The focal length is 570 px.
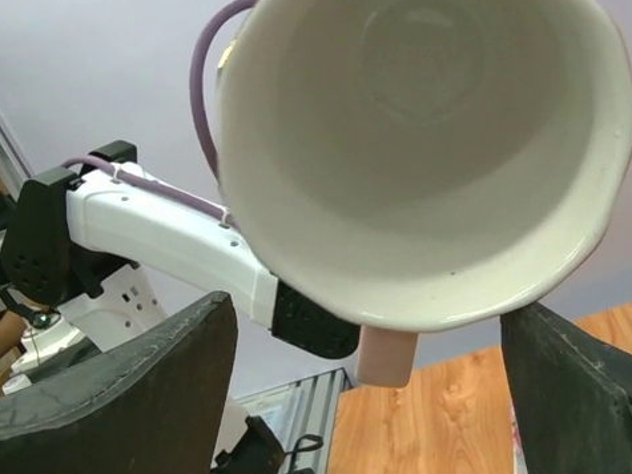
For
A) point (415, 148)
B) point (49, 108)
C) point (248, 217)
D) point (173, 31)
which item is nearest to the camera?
point (248, 217)

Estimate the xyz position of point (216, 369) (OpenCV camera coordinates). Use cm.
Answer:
(-2.2, 3.0, 13.1)

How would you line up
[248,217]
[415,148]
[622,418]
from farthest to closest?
[415,148] > [248,217] > [622,418]

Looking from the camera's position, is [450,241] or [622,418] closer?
[622,418]

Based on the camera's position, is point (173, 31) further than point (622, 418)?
Yes

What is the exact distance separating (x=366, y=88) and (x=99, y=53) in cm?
70.9

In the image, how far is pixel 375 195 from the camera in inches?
5.60

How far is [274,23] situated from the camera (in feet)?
0.357

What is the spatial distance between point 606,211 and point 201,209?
1.184 ft

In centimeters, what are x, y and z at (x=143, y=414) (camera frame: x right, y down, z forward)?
(-2.6, 2.7, 9.1)

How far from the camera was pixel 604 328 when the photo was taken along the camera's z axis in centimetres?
69.3

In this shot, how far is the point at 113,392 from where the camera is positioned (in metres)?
0.085

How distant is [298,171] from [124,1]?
69.8 cm

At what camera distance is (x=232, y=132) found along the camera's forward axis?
11.6cm

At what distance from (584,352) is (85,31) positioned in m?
0.791

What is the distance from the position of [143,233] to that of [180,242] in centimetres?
3.3

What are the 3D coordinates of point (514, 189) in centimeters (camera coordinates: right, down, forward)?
(4.7, -1.1, 13.0)

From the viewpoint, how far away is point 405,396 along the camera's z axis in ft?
2.470

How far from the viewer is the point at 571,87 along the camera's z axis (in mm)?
113

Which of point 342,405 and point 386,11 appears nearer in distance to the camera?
point 386,11

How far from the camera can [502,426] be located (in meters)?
0.623

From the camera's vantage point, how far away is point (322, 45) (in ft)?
0.422

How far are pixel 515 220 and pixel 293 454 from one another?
659 mm
